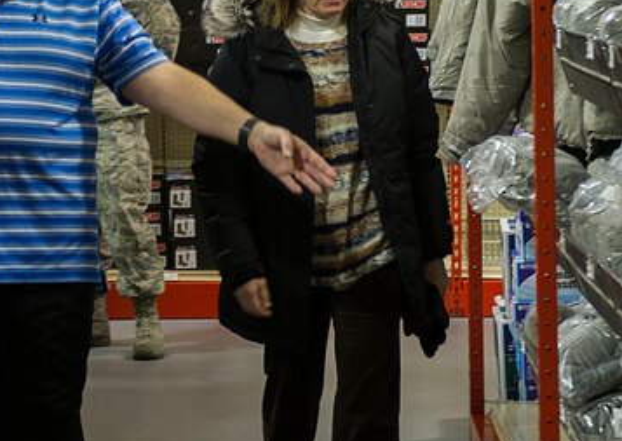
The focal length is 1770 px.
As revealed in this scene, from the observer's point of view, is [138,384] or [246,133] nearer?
[246,133]

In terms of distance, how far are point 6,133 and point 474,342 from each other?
8.74ft

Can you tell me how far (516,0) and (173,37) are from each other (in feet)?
8.07

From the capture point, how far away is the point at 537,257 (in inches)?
148

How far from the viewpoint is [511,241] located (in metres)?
5.68

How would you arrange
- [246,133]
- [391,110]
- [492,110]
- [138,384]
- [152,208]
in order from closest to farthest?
[246,133], [391,110], [492,110], [138,384], [152,208]

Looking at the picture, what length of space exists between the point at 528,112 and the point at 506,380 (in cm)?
102

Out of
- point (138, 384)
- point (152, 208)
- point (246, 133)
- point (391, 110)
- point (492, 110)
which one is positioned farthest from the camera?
point (152, 208)

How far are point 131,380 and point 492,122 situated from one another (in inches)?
91.9

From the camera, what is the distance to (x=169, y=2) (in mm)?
7376

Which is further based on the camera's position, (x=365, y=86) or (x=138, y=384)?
(x=138, y=384)

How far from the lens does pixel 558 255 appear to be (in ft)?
13.2

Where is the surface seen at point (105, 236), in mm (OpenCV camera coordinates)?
(-856, 66, 7359)

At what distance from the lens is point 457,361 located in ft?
23.4

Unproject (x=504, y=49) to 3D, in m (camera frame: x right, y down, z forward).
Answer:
(0.53, -0.47, 4.94)

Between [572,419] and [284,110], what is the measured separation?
928 millimetres

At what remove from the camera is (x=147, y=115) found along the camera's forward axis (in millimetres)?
8135

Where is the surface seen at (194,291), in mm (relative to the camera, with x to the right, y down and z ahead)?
(-538, 330, 8181)

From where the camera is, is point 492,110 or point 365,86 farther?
point 492,110

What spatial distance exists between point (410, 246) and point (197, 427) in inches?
90.3

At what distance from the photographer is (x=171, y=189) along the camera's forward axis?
8100 millimetres

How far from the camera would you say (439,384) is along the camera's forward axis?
6.67 m

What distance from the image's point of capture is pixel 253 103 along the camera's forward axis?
13.2 ft
